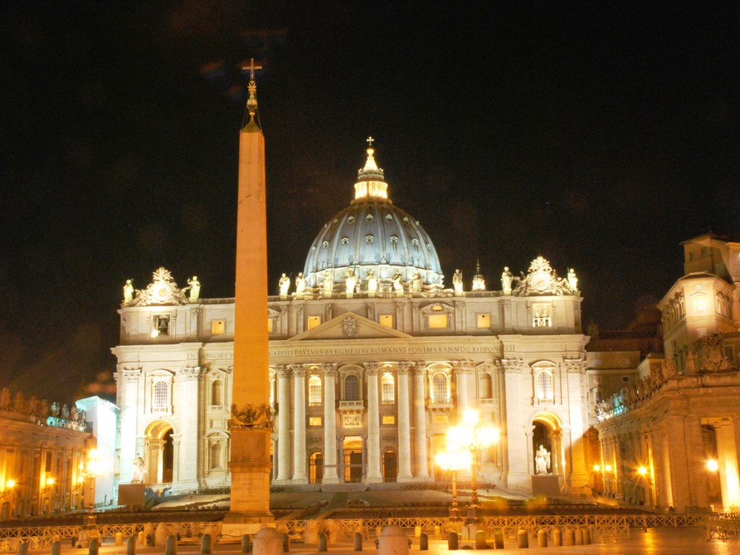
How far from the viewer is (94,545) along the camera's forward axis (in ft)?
108

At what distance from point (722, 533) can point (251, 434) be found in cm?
1639

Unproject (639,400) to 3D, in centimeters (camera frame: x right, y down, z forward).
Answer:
(1603, 731, 6306)

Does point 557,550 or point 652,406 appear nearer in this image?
point 557,550

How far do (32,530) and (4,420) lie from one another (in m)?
20.7

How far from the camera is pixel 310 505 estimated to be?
65.8 m

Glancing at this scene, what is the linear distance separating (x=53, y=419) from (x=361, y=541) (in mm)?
43233

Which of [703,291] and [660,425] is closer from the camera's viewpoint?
[660,425]

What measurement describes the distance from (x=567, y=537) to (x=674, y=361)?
2307 centimetres

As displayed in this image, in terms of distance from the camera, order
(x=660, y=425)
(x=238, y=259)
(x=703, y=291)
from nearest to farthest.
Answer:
(x=238, y=259), (x=660, y=425), (x=703, y=291)

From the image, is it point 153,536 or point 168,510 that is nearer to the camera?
point 153,536

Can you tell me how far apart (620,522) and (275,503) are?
1386 inches

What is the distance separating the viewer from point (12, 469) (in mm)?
61976

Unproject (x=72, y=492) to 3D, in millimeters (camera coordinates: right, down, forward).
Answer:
(-21434, 15484, 76573)

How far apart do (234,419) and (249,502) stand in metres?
2.86

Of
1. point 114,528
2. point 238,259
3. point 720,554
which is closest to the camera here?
point 720,554

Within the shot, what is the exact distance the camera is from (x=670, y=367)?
52595 millimetres

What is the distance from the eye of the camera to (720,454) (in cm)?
5286

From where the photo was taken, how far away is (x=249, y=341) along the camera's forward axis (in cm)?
3524

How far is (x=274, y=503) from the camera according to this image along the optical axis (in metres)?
76.0

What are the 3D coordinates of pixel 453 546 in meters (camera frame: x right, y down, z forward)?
(2.63, 8.49, 33.48)

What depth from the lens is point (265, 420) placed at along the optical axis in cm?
3530

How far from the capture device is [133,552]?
32.2 metres
